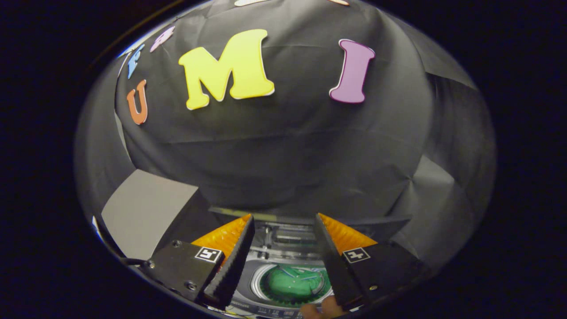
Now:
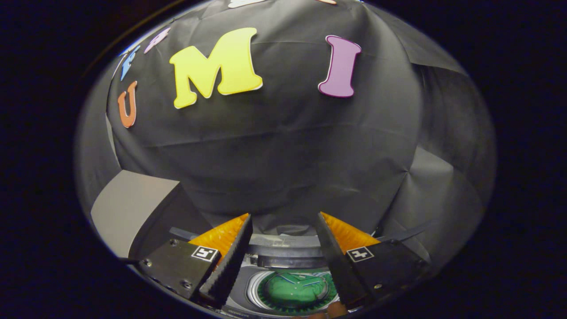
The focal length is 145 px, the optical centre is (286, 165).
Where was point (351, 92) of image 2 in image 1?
[361, 98]
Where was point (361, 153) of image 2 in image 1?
[368, 157]
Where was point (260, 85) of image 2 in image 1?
[272, 90]
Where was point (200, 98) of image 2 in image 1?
[212, 101]
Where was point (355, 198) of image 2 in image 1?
[358, 199]
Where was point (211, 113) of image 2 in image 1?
[223, 115]
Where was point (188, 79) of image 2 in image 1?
[200, 81]
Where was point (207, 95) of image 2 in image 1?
[220, 99]
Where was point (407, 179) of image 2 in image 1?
[409, 186]
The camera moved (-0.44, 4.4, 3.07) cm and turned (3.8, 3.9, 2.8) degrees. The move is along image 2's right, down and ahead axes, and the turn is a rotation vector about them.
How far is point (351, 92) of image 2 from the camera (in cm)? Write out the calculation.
In image 1: (361, 98)
Lens distortion: too large to triangulate
Estimated depth ≈ 42.6 cm
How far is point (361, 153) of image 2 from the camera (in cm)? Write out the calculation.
In image 1: (368, 157)
Lens distortion: too large to triangulate
Estimated depth ≈ 57.8 cm
